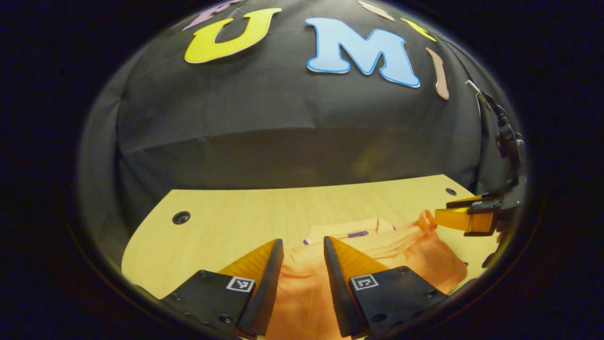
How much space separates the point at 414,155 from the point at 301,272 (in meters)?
0.532

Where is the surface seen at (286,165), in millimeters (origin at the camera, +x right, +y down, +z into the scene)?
(-43, -30, 414)

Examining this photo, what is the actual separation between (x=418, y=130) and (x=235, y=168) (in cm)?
61.0

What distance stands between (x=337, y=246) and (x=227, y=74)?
47.5 centimetres

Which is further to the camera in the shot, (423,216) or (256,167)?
(256,167)

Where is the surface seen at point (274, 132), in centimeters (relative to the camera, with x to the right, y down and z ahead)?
(-7.2, -12.2, 37.1)

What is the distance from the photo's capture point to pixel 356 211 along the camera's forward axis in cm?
33.0

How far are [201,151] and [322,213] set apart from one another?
392 millimetres

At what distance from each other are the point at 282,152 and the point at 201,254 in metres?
0.341

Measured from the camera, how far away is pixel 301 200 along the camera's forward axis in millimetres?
378

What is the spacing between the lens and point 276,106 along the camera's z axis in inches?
13.47

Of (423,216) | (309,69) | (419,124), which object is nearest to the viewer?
(423,216)

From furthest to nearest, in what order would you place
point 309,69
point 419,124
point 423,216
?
point 419,124 → point 309,69 → point 423,216

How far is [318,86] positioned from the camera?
32.6 centimetres

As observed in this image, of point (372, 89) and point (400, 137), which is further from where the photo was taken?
point (400, 137)

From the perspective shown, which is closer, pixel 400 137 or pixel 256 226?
pixel 256 226

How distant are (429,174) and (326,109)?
526 millimetres

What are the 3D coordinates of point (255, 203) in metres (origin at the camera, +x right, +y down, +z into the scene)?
(-0.119, 0.083, 0.366)

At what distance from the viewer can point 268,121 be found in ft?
1.172

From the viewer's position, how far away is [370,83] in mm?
323

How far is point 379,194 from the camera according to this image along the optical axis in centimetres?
38.5

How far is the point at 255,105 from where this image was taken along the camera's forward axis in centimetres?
33.6

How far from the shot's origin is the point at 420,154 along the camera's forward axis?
427mm
